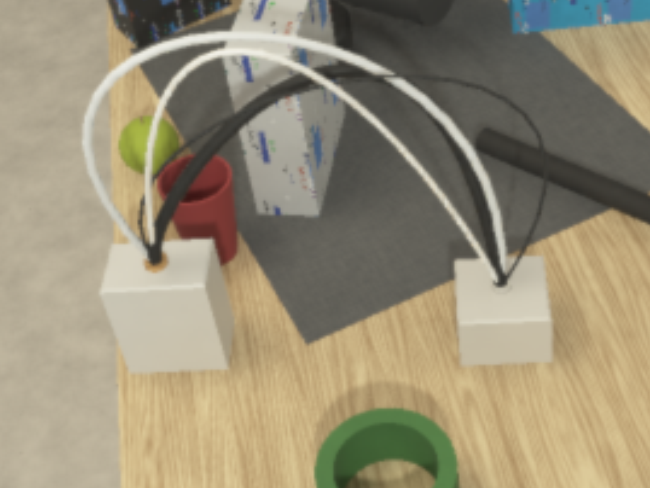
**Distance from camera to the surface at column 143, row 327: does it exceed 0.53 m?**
Yes

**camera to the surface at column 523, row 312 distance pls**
Looks like 0.933 m.

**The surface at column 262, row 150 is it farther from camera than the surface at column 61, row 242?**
No

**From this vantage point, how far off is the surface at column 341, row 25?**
Its depth is about 1.268 m.

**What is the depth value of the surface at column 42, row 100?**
Maybe 2.537 m.

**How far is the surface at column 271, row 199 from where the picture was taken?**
About 1.110 m.

